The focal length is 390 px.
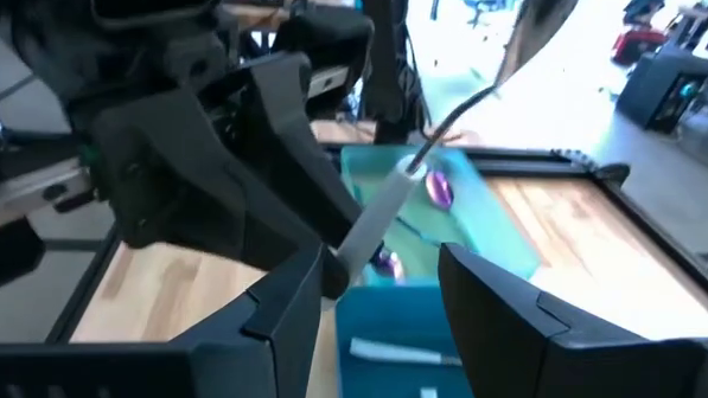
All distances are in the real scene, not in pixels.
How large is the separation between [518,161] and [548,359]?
26.90 inches

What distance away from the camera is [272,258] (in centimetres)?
11.8

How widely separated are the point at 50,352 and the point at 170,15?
125 mm

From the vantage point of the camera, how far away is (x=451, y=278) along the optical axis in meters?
0.098

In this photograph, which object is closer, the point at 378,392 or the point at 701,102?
the point at 378,392

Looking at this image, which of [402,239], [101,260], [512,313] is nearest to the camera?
[512,313]

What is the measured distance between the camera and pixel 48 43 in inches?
4.99

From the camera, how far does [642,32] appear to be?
166.29 inches

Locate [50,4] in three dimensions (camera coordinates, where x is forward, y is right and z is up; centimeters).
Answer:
(12.7, -10.0, 6.4)

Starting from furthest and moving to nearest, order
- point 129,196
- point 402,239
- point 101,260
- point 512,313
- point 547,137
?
point 547,137
point 402,239
point 101,260
point 129,196
point 512,313

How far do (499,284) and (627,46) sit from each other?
5.547 m

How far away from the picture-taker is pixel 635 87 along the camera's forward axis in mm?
3180

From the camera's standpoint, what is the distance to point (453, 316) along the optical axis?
0.096 meters

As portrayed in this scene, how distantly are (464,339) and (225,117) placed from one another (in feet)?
0.365

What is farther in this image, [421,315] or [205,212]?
[421,315]

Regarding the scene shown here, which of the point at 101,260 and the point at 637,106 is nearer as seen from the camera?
the point at 101,260

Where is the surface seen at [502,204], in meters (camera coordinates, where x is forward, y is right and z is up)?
(0.595, 0.229, -0.008)

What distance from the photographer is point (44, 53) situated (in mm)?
129

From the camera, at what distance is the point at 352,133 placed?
722mm

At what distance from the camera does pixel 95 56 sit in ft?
0.388

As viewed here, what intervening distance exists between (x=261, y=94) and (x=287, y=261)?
0.066 meters

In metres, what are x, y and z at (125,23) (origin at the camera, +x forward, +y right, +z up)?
(0.121, -0.072, 0.055)

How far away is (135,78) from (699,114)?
14.168 feet
